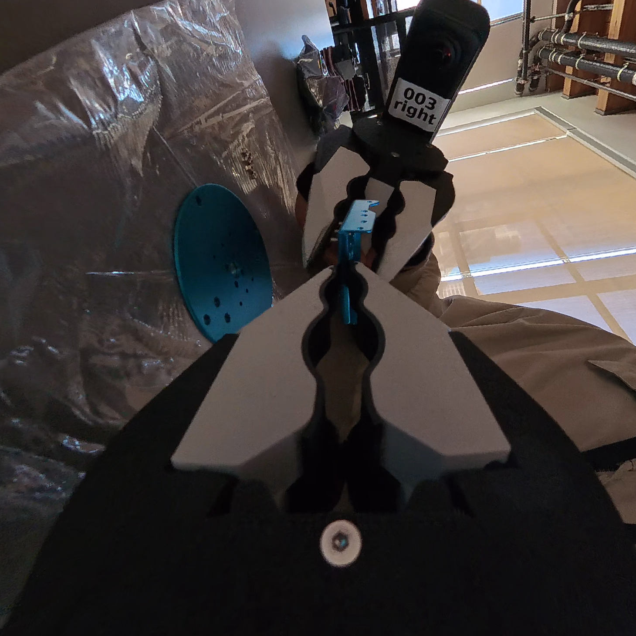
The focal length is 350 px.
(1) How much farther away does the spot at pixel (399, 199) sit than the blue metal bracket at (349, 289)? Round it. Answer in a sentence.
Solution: The front-to-back separation from the blue metal bracket at (349, 289) back to the spot at pixel (399, 199) is 0.08 m.
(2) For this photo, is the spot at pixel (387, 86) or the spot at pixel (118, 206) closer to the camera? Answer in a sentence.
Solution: Checking the spot at pixel (387, 86) against the spot at pixel (118, 206), the one with less depth is the spot at pixel (118, 206).
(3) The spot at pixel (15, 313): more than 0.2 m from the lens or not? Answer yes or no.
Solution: no
